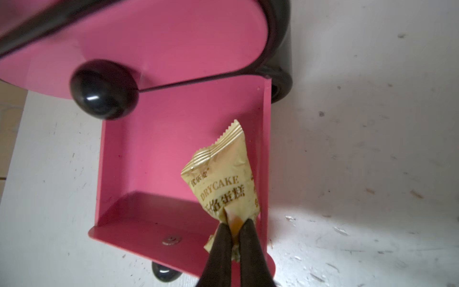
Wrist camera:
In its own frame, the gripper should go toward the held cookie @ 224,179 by 0 inches to the left and 1 inch up.
